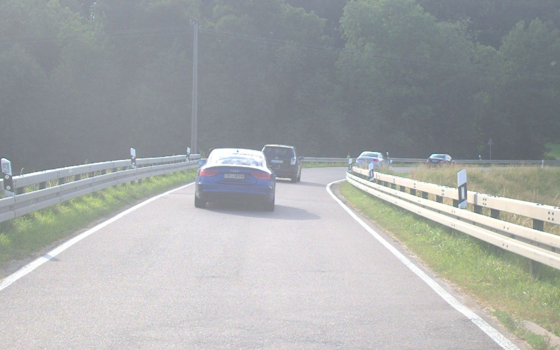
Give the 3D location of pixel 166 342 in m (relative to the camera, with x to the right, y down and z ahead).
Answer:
(-0.83, 1.22, 9.06)

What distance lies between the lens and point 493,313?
11183 mm

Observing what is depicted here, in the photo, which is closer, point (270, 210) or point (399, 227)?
point (399, 227)

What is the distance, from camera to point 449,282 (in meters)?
13.8

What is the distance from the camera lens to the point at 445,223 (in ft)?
67.9

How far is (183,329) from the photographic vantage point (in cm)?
980

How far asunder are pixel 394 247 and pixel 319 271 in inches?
143

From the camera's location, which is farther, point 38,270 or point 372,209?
point 372,209

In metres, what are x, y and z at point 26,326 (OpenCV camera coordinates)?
(-1.99, 1.18, 9.66)

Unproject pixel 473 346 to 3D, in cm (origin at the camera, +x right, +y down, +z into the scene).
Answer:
(144, 128, 923)

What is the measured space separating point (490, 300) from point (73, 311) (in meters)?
4.13

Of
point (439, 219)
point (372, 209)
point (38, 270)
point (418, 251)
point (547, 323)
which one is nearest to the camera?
point (547, 323)

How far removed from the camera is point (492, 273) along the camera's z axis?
45.9ft

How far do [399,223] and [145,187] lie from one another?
9677 mm

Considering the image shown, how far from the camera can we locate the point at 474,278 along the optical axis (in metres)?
13.7

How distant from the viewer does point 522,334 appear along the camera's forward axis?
1003 cm

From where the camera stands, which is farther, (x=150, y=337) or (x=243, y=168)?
(x=243, y=168)

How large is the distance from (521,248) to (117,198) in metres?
12.7

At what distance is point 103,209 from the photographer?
899 inches

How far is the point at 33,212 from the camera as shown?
60.6 ft

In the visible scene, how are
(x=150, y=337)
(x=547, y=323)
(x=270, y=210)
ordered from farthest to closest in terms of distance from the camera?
(x=270, y=210) > (x=547, y=323) > (x=150, y=337)

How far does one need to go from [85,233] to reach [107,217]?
3.24m

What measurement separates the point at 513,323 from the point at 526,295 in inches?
60.4
